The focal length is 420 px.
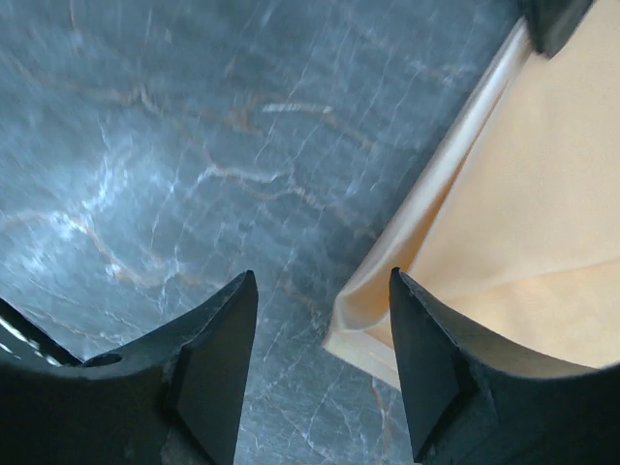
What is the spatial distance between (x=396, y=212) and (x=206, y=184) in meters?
0.096

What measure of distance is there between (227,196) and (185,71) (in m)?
0.061

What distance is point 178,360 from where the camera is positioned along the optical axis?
0.247ft

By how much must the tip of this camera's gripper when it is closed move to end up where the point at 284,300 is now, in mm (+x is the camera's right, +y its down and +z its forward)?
(-17, 17, 63)

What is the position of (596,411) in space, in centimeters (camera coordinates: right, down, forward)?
(2.8, 1.8, 4.0)

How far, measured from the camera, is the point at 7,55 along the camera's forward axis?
0.188 m

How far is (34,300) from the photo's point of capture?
0.197 metres

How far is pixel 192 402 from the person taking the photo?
0.078 meters

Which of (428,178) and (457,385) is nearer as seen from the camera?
(457,385)

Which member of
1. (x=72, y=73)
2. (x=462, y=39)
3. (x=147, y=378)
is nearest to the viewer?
(x=147, y=378)

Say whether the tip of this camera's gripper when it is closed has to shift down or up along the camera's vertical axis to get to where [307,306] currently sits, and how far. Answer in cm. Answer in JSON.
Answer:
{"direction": "down", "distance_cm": 2.0}

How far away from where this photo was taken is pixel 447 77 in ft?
0.702

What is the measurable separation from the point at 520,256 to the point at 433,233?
5.4 cm

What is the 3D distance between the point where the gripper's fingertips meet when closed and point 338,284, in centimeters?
6.7

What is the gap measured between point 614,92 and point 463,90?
0.092 meters

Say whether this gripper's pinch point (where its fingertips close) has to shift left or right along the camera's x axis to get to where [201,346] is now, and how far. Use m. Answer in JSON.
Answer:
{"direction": "left", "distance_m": 0.026}

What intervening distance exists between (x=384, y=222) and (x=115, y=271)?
13.3 centimetres

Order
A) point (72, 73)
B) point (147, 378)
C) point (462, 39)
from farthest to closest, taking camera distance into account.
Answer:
point (462, 39), point (72, 73), point (147, 378)

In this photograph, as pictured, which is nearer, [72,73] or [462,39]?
[72,73]

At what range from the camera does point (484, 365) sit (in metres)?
0.066

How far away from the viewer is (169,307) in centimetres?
20.5

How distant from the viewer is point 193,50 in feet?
0.648

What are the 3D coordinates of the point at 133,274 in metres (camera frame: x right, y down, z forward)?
(-0.084, 0.020, 0.202)

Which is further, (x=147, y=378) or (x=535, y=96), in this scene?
(x=535, y=96)

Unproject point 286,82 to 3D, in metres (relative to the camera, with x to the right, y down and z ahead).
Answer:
(-0.011, -0.073, 0.204)

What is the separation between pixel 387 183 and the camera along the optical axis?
214 mm

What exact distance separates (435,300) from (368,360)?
0.110 metres
